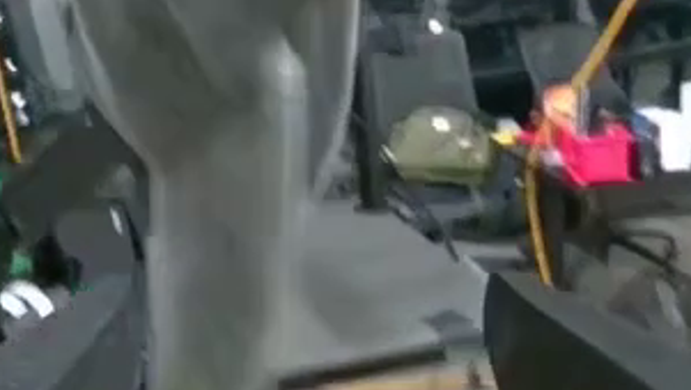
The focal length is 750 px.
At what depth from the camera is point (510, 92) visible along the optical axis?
3.836 m

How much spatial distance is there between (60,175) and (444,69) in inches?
129.13

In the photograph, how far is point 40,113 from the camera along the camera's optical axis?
3.560 metres

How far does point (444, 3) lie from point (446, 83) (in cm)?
41.2

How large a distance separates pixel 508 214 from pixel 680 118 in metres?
1.608

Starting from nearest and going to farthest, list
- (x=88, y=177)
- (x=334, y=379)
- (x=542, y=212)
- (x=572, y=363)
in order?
(x=572, y=363) → (x=88, y=177) → (x=334, y=379) → (x=542, y=212)

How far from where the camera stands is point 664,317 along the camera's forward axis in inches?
86.18

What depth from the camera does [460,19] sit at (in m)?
3.718

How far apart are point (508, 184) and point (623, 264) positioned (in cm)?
68.3

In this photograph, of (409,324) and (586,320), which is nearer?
(586,320)

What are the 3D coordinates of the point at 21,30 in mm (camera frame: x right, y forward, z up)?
(-1580, 3438, 802)

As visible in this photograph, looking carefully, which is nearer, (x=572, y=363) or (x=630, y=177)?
(x=572, y=363)

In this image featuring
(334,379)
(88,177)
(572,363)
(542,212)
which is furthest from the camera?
(542,212)

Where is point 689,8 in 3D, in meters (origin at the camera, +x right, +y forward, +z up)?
(1.702, 3.893, 0.938)

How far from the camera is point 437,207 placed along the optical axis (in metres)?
3.503

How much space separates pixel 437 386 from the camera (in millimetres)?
2765

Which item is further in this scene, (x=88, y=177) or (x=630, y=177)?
(x=630, y=177)

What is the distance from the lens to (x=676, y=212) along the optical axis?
4151 millimetres

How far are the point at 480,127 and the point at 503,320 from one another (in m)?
3.382

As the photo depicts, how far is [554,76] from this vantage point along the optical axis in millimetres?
3525

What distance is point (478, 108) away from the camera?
3754mm

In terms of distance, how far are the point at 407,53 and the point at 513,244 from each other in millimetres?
1086

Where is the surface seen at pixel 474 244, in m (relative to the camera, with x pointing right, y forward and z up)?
(0.629, 3.833, -0.244)
